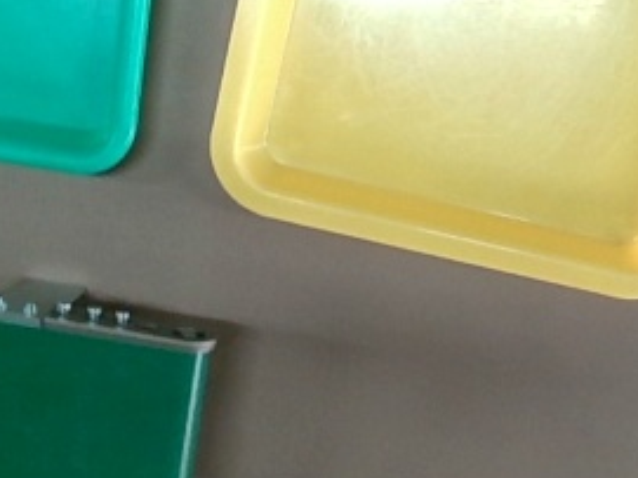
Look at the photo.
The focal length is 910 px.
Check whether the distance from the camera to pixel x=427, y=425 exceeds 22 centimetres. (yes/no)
yes

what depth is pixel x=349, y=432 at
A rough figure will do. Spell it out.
fifty-three centimetres

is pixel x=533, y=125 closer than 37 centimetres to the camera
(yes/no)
no

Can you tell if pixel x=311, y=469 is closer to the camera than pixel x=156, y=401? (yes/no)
no

